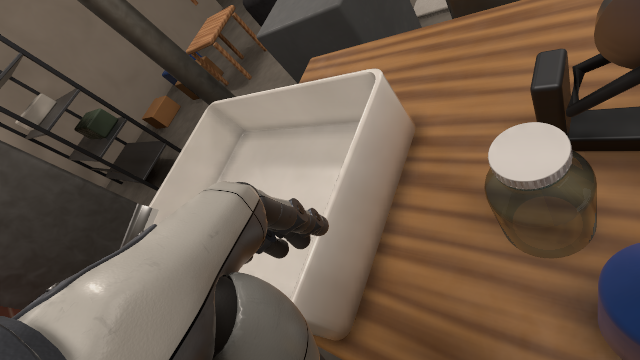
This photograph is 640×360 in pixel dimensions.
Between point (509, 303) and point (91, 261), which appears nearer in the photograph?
point (509, 303)

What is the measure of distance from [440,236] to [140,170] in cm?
335.1

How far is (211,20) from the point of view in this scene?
3.182m

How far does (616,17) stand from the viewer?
28.6 cm

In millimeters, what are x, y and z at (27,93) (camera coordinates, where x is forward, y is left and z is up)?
(3640, 3294, 974)

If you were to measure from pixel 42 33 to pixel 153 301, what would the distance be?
509.9 cm

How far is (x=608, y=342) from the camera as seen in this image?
1.034 ft

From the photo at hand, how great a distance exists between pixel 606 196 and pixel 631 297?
227mm

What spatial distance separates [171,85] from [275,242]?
5.273 meters

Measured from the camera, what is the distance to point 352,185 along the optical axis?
18.60 inches

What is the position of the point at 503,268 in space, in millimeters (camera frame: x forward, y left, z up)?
(418, -237, -114)

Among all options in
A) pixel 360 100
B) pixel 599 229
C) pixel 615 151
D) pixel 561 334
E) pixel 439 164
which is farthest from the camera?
pixel 360 100

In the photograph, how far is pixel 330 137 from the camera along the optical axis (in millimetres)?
723

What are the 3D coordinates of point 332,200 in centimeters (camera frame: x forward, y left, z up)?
(44.5, -1.7, -2.8)

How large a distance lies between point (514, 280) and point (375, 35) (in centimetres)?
132.1

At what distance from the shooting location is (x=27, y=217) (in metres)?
1.265

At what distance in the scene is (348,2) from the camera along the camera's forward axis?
4.309 feet

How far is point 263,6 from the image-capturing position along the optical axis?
9.889 ft

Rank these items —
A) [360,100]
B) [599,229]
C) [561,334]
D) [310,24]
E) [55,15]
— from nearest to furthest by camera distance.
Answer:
[561,334] → [599,229] → [360,100] → [310,24] → [55,15]

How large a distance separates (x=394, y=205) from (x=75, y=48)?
4.873 meters

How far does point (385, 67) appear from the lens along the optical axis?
76.4 cm

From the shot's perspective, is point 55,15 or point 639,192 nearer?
point 639,192
